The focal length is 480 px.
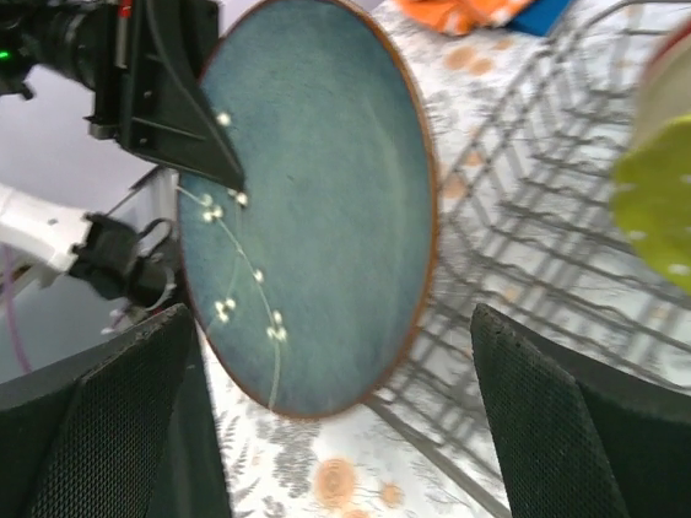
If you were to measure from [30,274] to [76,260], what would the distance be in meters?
0.511

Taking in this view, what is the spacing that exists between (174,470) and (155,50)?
1.397ft

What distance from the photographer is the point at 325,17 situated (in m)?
0.202

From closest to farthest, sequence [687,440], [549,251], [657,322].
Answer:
[687,440], [657,322], [549,251]

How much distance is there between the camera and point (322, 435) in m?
0.444

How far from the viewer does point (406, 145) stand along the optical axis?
17.9 cm

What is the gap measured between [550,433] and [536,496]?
16 mm

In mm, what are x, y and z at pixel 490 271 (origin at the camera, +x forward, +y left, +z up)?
(436, -130, -11)

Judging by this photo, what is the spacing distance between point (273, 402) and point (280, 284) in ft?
0.208

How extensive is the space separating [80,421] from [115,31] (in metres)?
0.268

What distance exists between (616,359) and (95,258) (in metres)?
0.535

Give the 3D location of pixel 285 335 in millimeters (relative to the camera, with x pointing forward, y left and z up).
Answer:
(255, 32, -41)

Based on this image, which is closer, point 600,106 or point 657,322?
point 657,322

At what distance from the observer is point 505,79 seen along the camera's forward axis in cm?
54.6

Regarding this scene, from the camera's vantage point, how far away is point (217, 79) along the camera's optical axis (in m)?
0.276

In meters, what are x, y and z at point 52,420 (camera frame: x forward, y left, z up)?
(0.074, 0.046, -0.025)

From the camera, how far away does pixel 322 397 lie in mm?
229

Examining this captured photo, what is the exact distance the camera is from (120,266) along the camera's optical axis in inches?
22.79

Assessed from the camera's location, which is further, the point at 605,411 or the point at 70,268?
the point at 70,268

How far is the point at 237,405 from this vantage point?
0.512 meters

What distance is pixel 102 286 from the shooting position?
1.920 ft

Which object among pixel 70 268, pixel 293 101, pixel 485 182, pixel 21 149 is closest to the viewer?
pixel 293 101

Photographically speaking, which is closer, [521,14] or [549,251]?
[549,251]
